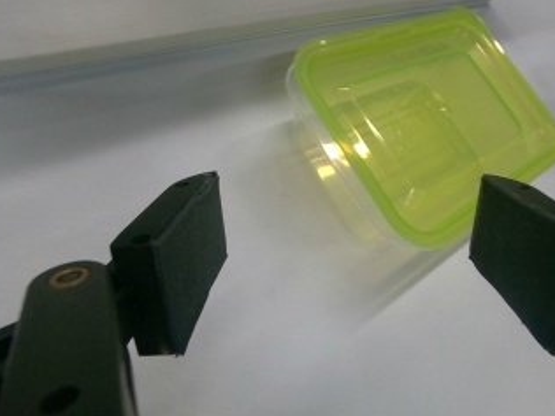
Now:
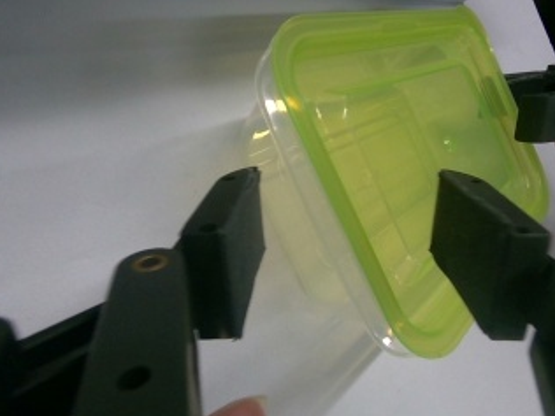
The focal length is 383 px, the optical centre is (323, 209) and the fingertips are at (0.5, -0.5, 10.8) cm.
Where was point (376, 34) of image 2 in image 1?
[375, 41]
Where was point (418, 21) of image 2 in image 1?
[413, 26]
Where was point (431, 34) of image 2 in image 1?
[428, 33]
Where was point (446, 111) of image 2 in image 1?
[455, 87]
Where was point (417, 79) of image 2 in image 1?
[424, 68]
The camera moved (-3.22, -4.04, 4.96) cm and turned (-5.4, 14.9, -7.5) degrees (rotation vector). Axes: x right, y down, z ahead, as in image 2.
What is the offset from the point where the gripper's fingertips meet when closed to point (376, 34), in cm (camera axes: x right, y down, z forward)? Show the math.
Match in image 1: (375, 41)
Lens distortion: small
Without the rotation = (375, 41) rotated by (5.4, -14.9, 7.5) degrees = (300, 0)
Parallax in x = 300 - 376 = -76 px
Pixels from centre = 300 - 323 = -23 px
Depth = (focal length · move right - pixels from centre · move ahead) / parallax = (383 · (-3.22) - (-23) · 4.96) / (-76) = (-1233.26 - (-114.08)) / (-76) = -1119.18 / (-76) = 14.7 cm
Right of the camera = (x - centre x) · depth / focal length = (376 - 323) · 14.7 / 383 = 2.0 cm
Down from the camera = (y - centre y) · depth / focal length = (34 - 209) · 14.7 / 383 = -6.7 cm
From the fingertips = (right, down, depth) - fingertips = (2.0, -6.7, 14.7) - (0.5, -0.5, 10.8) = (1.5, -6.2, 3.9) cm
Between the fingers? no
